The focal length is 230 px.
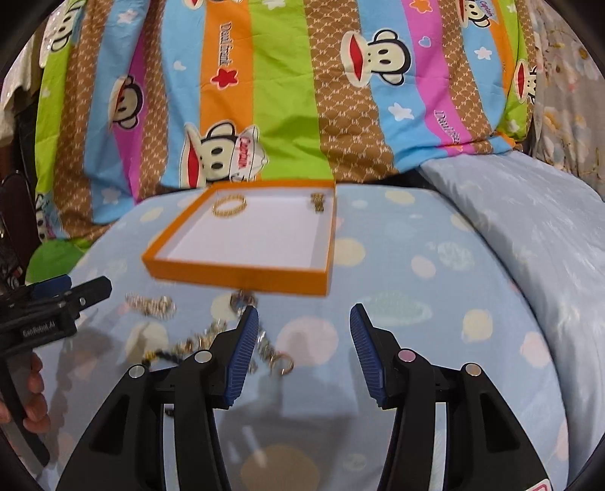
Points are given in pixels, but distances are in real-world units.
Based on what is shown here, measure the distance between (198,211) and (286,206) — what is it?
13.9 centimetres

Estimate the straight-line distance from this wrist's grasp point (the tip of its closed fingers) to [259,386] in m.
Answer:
0.071

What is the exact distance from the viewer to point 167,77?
1.297ft

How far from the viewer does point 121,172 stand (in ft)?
1.632

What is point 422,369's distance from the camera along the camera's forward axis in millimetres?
66

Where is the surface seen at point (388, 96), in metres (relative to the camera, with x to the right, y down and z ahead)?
(0.212, -0.393, 0.460)

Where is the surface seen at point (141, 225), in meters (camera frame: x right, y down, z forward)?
(-0.298, -0.053, 0.356)

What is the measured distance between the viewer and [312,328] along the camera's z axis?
187mm

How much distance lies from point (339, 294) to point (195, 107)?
1.757 feet

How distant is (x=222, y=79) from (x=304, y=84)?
0.203m

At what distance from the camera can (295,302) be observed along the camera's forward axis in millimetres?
210

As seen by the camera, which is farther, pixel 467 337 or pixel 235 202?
pixel 235 202

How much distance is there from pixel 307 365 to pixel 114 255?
0.348m

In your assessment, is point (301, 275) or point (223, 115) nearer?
point (301, 275)

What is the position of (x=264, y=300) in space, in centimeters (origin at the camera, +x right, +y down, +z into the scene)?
(-3.7, 4.3, 21.3)

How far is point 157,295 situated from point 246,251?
4.65 inches

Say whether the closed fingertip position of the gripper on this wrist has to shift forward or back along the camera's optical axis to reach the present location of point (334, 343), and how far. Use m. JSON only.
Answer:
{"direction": "forward", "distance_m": 0.045}

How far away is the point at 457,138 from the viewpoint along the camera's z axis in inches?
17.10

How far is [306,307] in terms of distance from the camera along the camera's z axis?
20.4cm

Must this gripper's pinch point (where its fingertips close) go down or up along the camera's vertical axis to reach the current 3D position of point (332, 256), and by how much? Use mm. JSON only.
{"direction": "up", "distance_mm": 34}

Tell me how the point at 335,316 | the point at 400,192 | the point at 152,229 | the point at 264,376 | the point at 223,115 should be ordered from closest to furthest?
the point at 264,376 < the point at 335,316 < the point at 152,229 < the point at 400,192 < the point at 223,115

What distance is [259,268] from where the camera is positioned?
0.671 feet

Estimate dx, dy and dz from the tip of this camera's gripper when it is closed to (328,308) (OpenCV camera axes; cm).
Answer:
(2.0, 1.1, 7.2)

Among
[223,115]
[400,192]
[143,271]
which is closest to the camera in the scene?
[143,271]

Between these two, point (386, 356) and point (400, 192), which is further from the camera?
point (400, 192)

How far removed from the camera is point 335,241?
0.275 m

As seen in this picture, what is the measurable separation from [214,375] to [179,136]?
1.948 feet
